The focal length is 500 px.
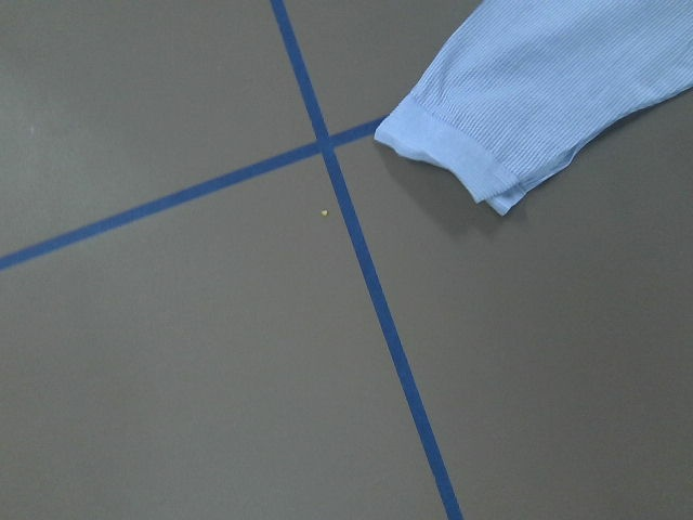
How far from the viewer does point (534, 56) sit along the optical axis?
0.378 metres

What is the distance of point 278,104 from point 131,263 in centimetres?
16.7

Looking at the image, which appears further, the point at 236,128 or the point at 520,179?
the point at 236,128

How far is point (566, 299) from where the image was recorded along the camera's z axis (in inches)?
14.23

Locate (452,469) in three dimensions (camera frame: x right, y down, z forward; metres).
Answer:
(0.074, 0.146, 0.355)

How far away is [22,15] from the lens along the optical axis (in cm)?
41.4

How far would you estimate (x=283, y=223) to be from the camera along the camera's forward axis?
15.02 inches

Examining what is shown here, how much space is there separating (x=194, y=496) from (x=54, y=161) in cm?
28.0

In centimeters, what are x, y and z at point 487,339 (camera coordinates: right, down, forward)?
(10.1, 5.5, 36.2)

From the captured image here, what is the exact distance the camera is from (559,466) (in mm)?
350

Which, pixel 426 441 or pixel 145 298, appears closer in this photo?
pixel 426 441

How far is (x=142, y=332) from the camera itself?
0.380 metres

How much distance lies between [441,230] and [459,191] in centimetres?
3.3

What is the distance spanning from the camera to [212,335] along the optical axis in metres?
0.376

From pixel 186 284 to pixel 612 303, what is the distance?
12.27 inches

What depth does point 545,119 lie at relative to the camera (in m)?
0.372

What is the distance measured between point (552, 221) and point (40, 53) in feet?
1.401

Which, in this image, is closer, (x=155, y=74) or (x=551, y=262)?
(x=551, y=262)

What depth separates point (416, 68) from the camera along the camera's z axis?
38.8 cm

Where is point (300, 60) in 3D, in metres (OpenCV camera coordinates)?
(-0.036, -0.159, 0.394)

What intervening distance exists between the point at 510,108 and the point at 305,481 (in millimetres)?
309
